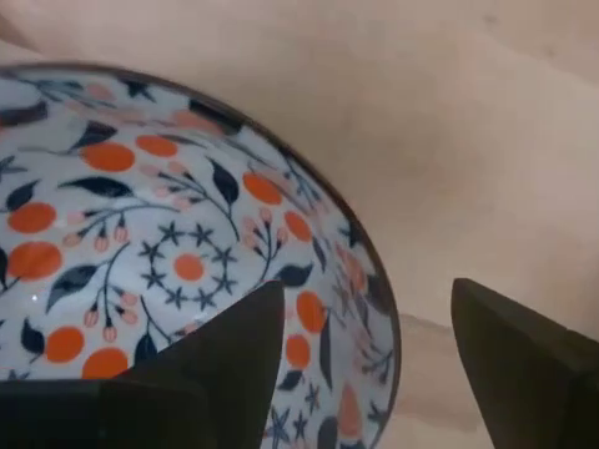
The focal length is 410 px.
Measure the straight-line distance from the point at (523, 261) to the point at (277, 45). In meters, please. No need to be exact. approximately 0.11 meters
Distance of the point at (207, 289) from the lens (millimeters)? approximately 133 millimeters
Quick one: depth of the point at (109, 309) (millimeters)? approximately 132 millimeters
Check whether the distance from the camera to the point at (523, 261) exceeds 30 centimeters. no
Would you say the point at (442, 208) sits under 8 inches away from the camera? yes
